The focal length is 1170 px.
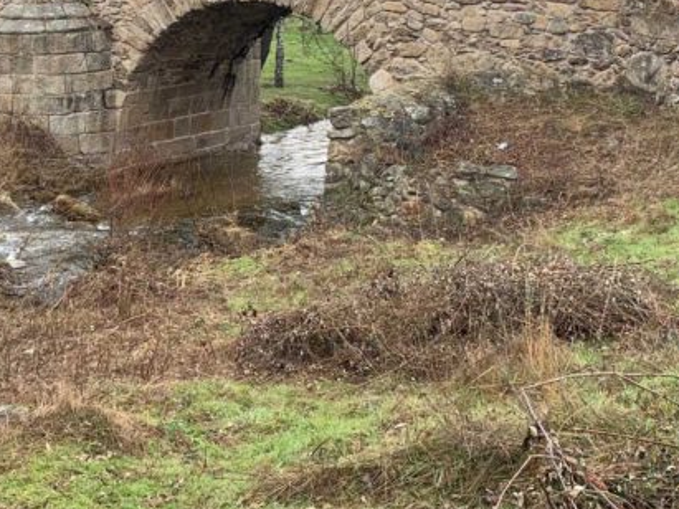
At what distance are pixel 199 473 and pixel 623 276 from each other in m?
2.68

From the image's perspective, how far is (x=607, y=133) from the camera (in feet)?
34.0

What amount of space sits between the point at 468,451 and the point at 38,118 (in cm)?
1159

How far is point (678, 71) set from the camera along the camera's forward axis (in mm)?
10455

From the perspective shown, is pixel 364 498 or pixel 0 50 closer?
pixel 364 498

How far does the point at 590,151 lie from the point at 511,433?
254 inches

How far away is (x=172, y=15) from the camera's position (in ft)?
46.3

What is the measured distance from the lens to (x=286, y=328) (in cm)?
609

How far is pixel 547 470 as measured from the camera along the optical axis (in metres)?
3.44

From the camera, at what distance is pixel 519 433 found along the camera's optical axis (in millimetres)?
4021

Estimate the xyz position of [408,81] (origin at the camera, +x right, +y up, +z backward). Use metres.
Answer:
(0.72, 1.81, -12.21)

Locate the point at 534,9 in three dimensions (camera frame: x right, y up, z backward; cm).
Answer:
(187, 236, -1128)

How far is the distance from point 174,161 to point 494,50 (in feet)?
19.9

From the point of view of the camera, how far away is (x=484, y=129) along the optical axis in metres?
11.0

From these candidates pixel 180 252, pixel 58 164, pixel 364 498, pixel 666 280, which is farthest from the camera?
pixel 58 164

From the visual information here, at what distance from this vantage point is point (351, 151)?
1070cm

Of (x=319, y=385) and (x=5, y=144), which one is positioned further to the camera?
(x=5, y=144)

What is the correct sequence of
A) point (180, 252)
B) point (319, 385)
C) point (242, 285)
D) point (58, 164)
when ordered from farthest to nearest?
point (58, 164), point (180, 252), point (242, 285), point (319, 385)

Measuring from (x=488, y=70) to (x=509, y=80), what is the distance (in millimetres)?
270

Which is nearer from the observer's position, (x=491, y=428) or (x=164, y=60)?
(x=491, y=428)

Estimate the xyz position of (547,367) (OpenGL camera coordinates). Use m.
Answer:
(0.84, -0.45, -4.92)

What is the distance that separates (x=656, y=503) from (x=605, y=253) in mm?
4382

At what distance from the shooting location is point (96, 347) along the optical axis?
6616mm
